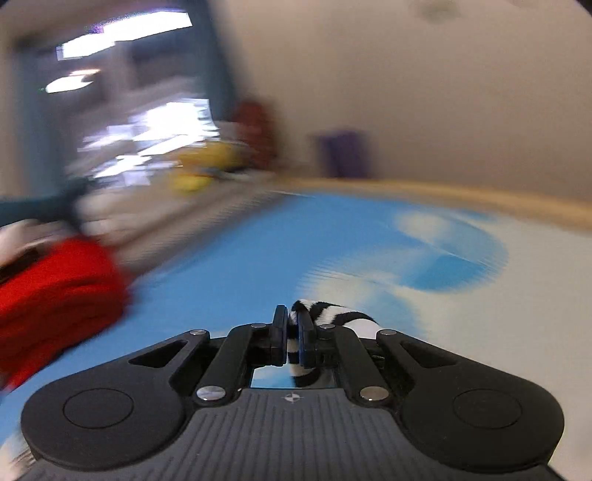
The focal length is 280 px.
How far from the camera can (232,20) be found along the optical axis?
132.1 centimetres

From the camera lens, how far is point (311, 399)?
0.183 ft

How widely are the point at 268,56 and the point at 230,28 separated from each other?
0.454m

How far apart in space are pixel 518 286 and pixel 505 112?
0.707m

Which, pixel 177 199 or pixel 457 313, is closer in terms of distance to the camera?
pixel 457 313

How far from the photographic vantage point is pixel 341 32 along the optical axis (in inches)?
38.20

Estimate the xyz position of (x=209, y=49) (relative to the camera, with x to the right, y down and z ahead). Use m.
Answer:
(-0.590, -1.388, 1.501)

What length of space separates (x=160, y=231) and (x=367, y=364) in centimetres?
122.1

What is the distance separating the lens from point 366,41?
0.922 meters

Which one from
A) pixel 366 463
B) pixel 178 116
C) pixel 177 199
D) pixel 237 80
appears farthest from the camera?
pixel 178 116

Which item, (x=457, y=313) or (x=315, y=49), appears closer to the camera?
(x=457, y=313)

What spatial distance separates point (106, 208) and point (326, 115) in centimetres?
113.9

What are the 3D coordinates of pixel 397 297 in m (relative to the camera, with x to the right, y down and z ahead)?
(0.172, 0.082, 0.439)

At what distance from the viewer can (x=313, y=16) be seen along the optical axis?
1009 millimetres

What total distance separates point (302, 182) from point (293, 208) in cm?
29.2

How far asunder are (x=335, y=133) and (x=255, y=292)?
953 mm

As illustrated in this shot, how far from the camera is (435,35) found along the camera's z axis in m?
0.693

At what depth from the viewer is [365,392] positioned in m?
0.056

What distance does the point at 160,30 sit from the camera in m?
1.324

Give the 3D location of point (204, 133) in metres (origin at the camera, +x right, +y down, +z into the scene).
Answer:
(-0.588, -0.754, 1.639)

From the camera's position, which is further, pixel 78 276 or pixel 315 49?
pixel 315 49

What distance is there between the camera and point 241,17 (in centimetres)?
126.3

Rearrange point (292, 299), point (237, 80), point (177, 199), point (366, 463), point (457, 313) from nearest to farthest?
1. point (366, 463)
2. point (457, 313)
3. point (292, 299)
4. point (177, 199)
5. point (237, 80)
